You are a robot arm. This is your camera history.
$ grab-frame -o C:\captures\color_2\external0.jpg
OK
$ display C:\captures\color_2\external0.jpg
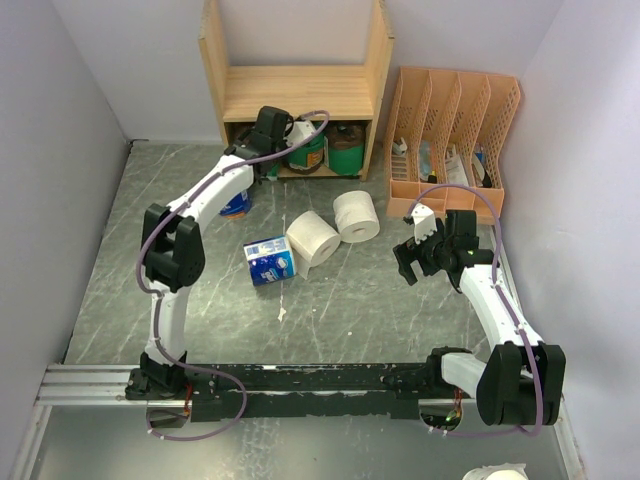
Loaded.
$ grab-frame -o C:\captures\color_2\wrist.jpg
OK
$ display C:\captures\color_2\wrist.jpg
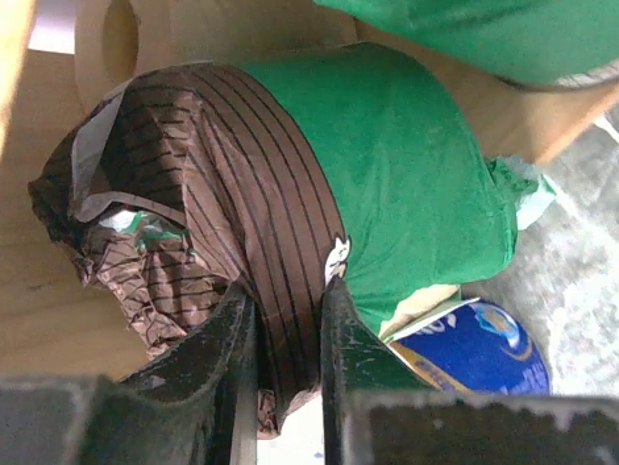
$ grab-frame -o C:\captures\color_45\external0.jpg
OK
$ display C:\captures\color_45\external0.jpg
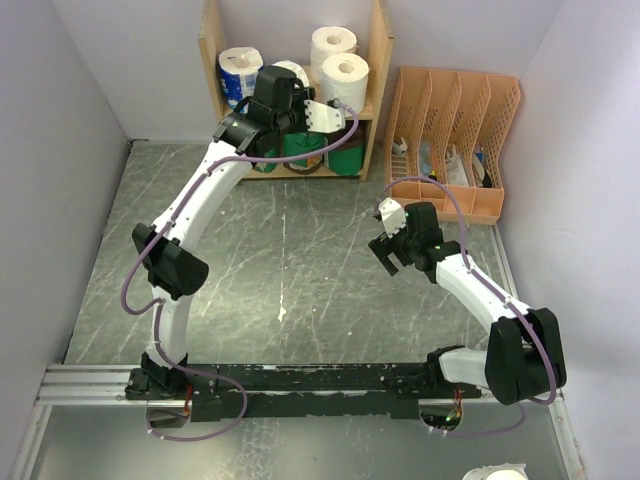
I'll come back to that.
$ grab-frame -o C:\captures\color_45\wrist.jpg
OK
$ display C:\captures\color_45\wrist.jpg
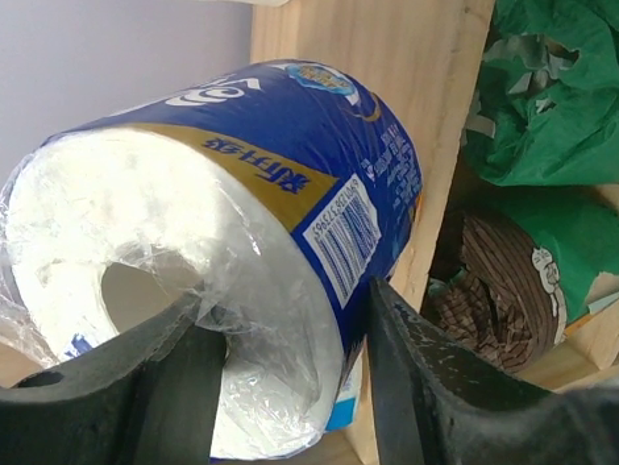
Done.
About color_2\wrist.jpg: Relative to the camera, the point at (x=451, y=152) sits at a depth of seventeen centimetres.
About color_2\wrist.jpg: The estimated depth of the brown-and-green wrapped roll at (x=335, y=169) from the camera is fourteen centimetres.
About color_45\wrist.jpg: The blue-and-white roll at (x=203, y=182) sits eleven centimetres from the camera.
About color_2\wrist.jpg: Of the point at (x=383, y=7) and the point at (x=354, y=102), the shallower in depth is the point at (x=383, y=7).
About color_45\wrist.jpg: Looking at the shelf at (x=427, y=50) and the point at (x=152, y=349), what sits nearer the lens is the point at (x=152, y=349).
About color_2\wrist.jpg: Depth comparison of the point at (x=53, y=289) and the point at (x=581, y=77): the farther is the point at (x=53, y=289).
